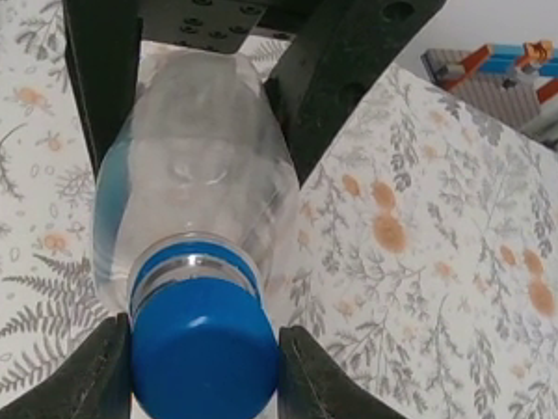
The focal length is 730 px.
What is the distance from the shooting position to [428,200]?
74.3 cm

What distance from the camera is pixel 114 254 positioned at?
0.588 feet

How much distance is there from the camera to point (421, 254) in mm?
698

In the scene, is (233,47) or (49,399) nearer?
(49,399)

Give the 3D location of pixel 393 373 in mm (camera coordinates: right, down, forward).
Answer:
(93, 135, 606)

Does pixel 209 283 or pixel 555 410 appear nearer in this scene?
pixel 209 283

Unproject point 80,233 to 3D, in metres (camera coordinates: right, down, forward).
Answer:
(-0.138, 0.017, 0.498)

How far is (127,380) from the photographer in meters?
0.133

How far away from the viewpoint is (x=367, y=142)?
732 millimetres

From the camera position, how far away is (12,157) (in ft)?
1.626

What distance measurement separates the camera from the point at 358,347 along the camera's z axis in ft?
1.958

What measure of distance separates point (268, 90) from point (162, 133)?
7.8 centimetres

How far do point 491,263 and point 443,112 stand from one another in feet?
0.601

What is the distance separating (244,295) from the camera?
14.4 centimetres

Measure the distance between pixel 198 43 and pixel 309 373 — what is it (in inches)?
6.40

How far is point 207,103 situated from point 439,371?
1.598 feet

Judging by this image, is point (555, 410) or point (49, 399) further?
point (555, 410)

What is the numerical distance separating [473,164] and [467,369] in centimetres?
25.2

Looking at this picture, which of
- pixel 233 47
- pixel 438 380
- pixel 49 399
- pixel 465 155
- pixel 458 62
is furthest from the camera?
pixel 458 62

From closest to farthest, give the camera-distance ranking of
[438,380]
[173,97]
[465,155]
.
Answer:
[173,97] → [438,380] → [465,155]

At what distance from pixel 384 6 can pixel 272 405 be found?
38.8cm

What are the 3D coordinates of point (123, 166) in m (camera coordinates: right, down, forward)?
(-0.040, -0.011, 0.185)

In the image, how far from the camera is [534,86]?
94.5 cm
